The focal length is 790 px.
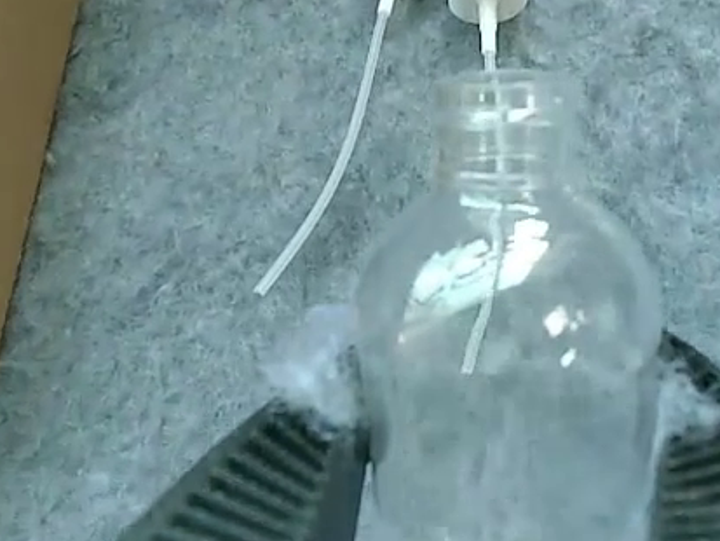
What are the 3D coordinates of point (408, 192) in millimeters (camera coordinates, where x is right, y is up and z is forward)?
(14, 22, 226)

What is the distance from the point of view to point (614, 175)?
21.6 cm

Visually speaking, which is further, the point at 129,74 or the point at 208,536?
the point at 129,74

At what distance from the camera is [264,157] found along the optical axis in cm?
23.7

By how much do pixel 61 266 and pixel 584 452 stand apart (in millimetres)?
185

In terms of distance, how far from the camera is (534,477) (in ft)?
0.326

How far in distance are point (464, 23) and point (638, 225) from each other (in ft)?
0.265

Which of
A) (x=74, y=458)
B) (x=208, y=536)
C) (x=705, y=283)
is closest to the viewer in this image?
(x=208, y=536)

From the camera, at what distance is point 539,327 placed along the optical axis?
0.315 feet

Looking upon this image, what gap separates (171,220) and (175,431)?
6.1cm

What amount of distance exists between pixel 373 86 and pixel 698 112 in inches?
3.72

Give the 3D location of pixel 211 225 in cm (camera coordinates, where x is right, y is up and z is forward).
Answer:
(-4.3, 1.3, 23.5)

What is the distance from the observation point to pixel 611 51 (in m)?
0.224

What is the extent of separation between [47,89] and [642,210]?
178 millimetres

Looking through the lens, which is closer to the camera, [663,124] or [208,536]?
[208,536]

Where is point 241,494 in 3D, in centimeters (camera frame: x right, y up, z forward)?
(-1.4, -2.6, 9.5)

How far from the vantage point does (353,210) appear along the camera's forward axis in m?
0.228

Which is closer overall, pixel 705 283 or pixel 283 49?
pixel 705 283

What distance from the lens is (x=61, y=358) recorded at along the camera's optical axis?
234mm

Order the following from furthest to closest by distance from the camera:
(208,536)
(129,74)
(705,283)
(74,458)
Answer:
(129,74), (74,458), (705,283), (208,536)

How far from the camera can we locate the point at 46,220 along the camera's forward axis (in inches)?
9.65

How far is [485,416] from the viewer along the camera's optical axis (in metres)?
0.098
